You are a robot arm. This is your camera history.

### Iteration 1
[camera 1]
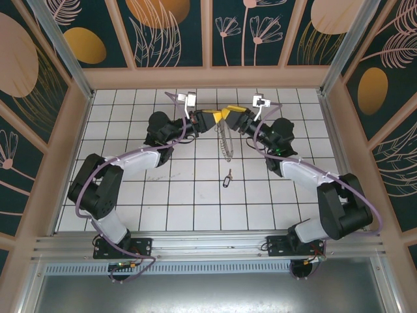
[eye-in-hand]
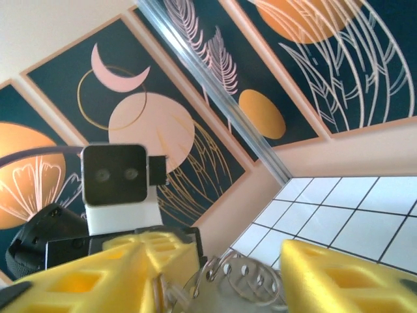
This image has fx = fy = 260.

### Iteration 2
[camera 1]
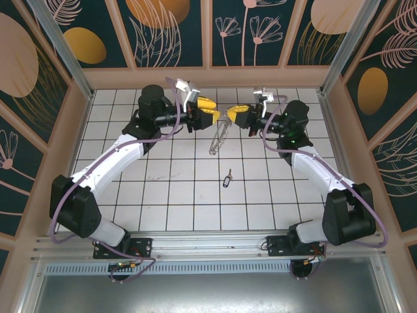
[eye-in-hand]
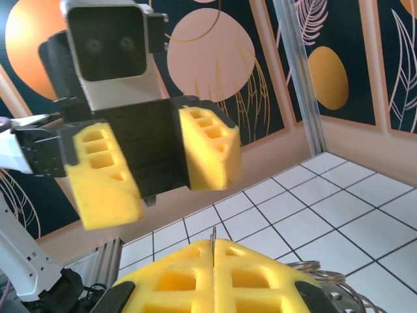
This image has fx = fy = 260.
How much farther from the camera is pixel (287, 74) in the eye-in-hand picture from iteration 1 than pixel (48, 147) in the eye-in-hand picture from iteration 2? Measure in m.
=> 0.338 m
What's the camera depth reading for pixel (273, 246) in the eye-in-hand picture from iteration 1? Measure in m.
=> approximately 0.613 m
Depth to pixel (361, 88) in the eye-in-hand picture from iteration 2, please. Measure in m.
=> approximately 0.607 m
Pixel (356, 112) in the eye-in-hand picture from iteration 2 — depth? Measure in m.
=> approximately 0.659 m
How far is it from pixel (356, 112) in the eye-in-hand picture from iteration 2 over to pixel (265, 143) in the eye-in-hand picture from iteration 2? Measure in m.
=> approximately 0.274 m
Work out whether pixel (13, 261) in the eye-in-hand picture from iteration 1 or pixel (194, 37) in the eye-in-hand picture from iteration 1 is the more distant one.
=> pixel (194, 37) in the eye-in-hand picture from iteration 1
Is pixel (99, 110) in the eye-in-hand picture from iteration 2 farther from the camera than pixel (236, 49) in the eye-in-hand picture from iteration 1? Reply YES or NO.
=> NO
